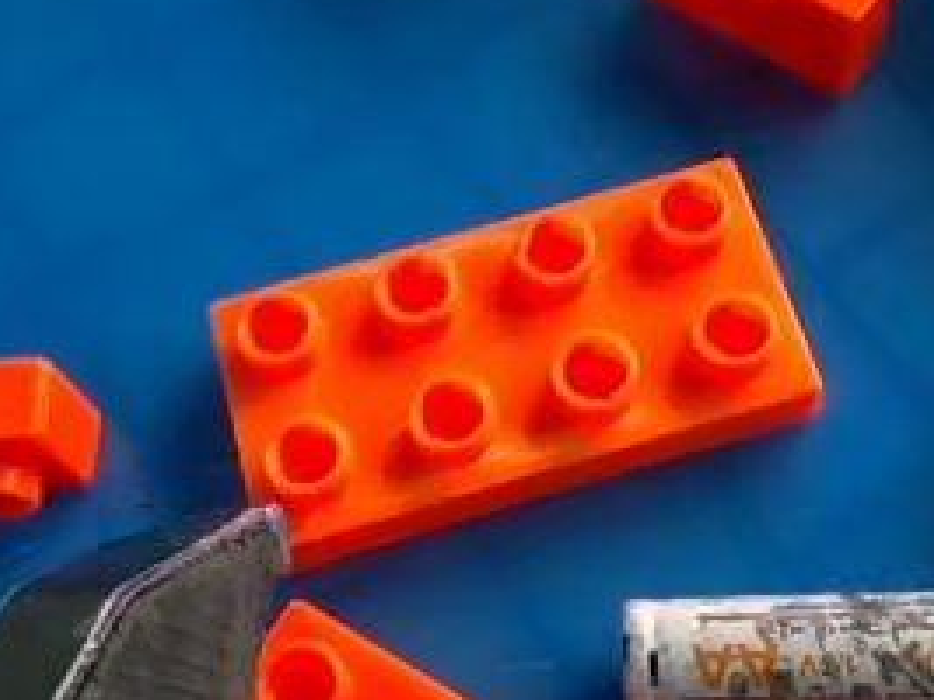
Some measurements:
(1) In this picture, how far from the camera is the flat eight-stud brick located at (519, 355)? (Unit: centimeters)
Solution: 15.5 cm
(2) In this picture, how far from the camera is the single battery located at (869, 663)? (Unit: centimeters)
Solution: 13.1 cm
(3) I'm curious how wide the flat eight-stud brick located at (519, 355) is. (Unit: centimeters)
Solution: 3.2 cm
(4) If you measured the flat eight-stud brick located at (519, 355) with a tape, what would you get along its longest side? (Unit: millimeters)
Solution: 63 mm
